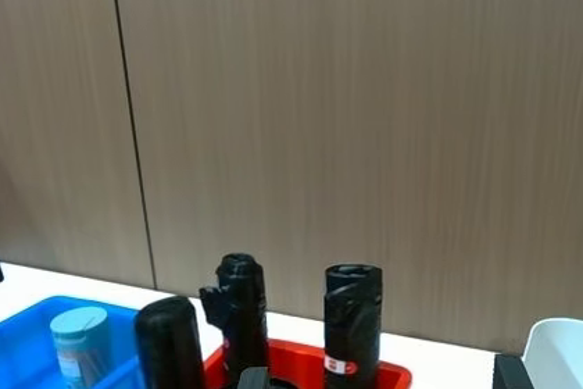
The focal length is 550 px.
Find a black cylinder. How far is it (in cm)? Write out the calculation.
Location: (351, 310)
Opposite edges: (325, 365), (376, 365)
Apparent size = 376 - 325 = 51 px
Real size ≈ 4.1 cm
Depth = focal length × real size / apparent size = 550 × 4.1 / 51 = 44.2 cm
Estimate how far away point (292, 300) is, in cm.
68.6
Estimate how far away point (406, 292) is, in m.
0.631
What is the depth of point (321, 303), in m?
0.674
